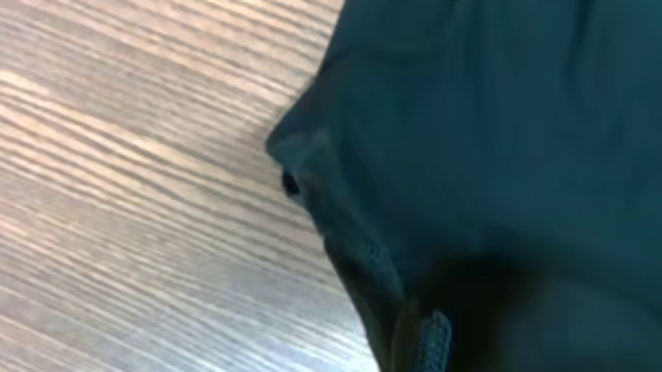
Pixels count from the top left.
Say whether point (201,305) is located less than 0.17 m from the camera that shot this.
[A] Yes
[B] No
B
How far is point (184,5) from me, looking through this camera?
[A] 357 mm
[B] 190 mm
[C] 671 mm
A
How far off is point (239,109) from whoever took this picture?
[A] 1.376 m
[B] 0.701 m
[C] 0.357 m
C
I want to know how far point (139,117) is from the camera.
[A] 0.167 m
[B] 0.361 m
B
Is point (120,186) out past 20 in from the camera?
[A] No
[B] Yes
A
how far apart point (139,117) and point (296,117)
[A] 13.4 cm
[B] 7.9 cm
B
